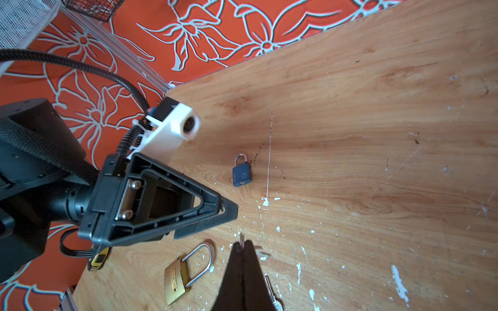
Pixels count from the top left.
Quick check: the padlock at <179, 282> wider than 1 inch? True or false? true
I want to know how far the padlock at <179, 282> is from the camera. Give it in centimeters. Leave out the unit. 30.6
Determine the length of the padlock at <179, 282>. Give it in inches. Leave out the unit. 4.5
